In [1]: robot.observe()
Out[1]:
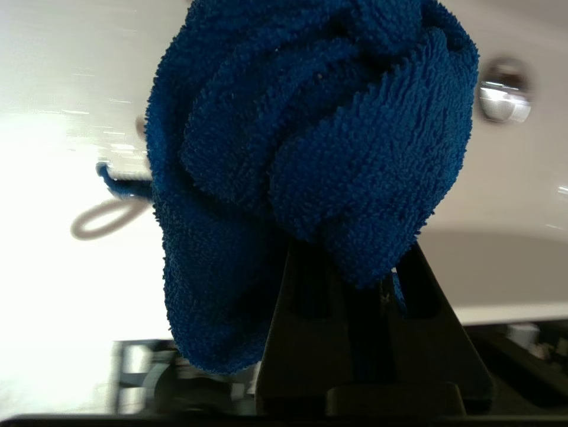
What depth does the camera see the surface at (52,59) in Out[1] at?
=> About 23.9 cm
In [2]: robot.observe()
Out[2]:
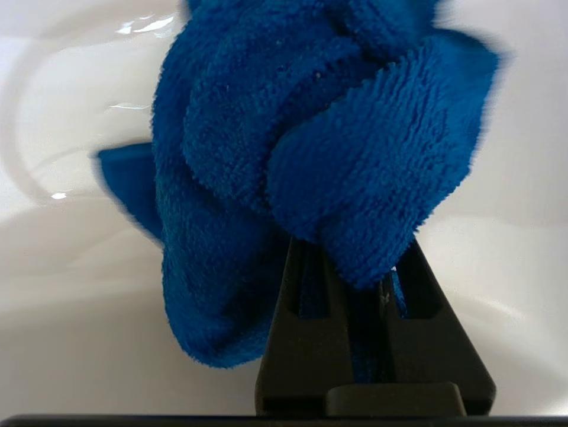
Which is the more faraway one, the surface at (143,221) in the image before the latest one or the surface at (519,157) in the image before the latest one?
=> The surface at (519,157) in the image before the latest one
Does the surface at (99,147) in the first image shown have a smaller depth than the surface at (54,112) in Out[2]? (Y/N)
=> N
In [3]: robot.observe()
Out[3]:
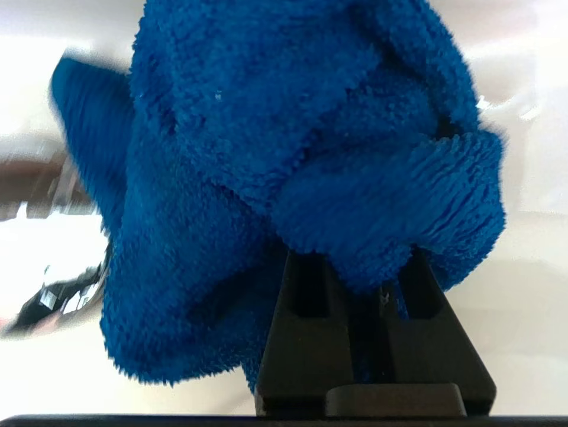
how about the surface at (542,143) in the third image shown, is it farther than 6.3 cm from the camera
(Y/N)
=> Y
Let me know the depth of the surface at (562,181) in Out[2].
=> About 22.5 cm
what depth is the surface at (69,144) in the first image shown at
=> About 24.9 cm
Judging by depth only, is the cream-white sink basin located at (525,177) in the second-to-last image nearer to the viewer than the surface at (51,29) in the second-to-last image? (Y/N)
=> N
